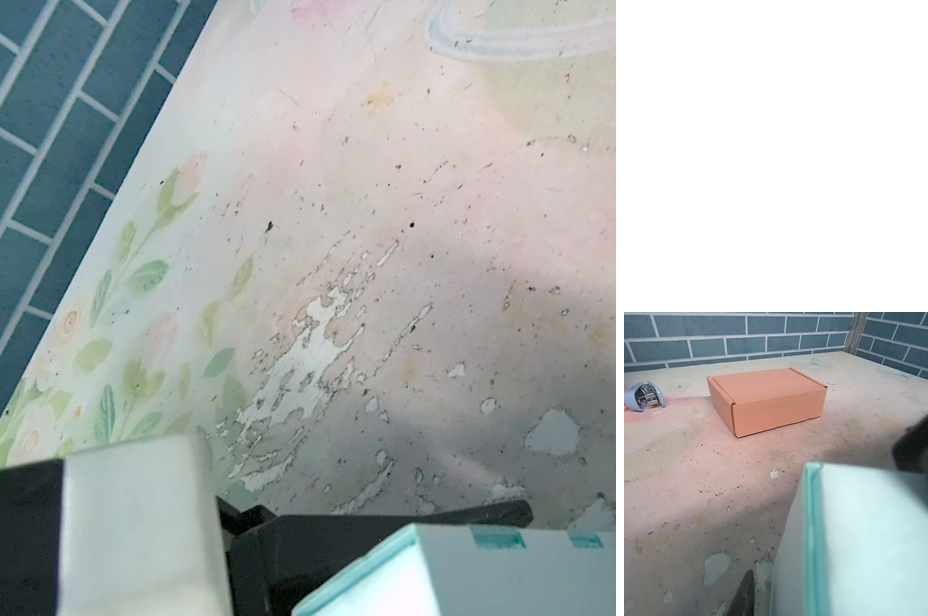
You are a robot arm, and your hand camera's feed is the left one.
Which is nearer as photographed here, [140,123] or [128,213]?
[128,213]

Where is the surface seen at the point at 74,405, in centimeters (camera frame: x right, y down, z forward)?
(-16.7, 7.4, 48.6)

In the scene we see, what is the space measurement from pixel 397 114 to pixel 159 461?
277mm

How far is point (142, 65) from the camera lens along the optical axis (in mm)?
627

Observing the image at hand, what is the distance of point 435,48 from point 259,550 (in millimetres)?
284

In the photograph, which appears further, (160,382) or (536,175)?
(160,382)

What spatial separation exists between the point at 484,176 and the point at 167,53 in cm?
45.7

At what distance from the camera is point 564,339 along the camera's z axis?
20.1cm

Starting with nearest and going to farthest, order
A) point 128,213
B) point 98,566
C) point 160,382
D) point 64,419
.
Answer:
point 98,566 < point 160,382 < point 64,419 < point 128,213

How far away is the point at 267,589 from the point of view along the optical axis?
0.495ft

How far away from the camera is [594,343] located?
7.55 inches

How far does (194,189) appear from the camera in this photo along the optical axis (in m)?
0.48

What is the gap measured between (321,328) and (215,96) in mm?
277

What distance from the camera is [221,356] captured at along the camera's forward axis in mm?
370

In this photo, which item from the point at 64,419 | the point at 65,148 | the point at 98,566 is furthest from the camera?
the point at 65,148

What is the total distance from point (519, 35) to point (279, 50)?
225mm

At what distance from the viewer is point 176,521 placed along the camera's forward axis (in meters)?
0.09

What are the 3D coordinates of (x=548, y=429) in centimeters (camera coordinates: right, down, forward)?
(9.2, 4.3, 19.2)

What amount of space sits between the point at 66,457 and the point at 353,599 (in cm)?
5.8

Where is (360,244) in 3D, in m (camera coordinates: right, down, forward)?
(0.032, -0.032, 0.314)

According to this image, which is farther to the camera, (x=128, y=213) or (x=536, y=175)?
(x=128, y=213)

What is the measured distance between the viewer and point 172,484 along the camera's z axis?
3.91 inches

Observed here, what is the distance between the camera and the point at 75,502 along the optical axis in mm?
97
